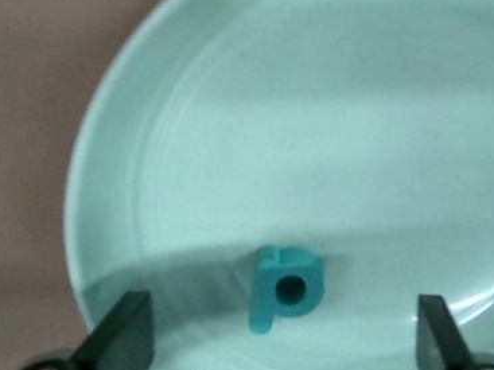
fingertips to the plate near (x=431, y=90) along approach axis	0.9 centimetres
the plate horizontal side vs hand	Right
Image vertical correction to aim the gripper at the plate	Up
